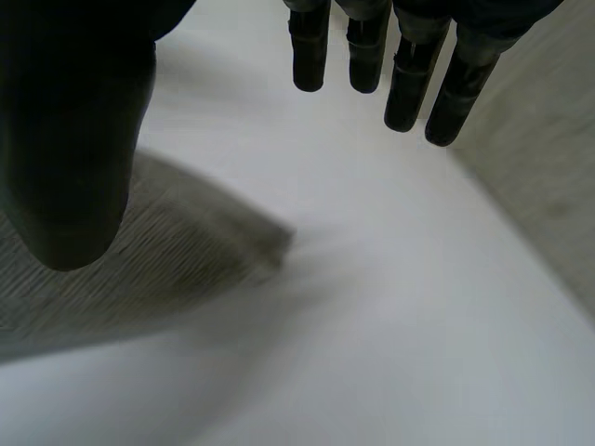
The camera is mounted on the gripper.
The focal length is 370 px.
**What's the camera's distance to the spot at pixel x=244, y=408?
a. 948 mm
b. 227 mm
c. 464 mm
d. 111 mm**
b. 227 mm

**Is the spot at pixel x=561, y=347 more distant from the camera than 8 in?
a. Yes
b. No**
a. Yes

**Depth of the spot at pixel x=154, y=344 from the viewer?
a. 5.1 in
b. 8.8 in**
b. 8.8 in

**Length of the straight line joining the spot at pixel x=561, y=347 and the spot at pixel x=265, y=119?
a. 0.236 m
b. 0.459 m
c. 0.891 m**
b. 0.459 m

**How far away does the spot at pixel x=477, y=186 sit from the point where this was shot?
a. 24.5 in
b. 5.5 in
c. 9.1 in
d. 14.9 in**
a. 24.5 in

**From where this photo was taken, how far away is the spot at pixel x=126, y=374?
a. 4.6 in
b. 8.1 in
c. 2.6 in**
b. 8.1 in

